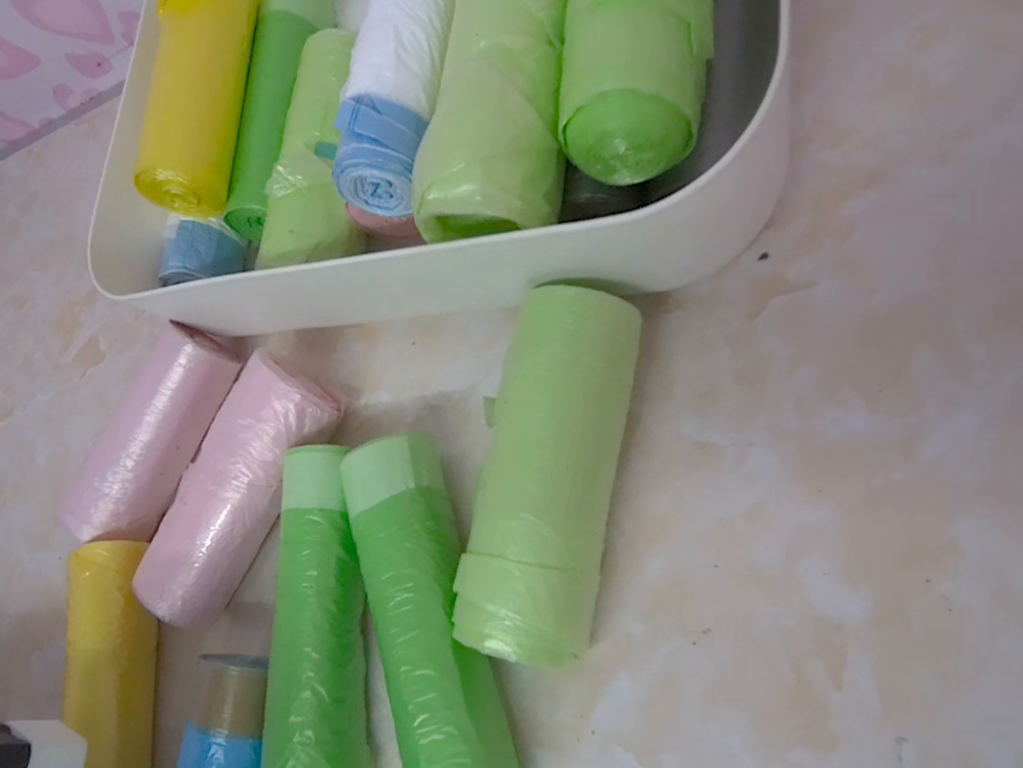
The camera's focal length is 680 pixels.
Question: One person says the pink roll at 116,503 is left of the pale green roll at 528,574 in the camera view; another says right. Which word did the mistaken person use: left or right?
Answer: right

Question: For someone behind the camera facing the same way, is the pink roll at 116,503 on their right-hand side?
Answer: no

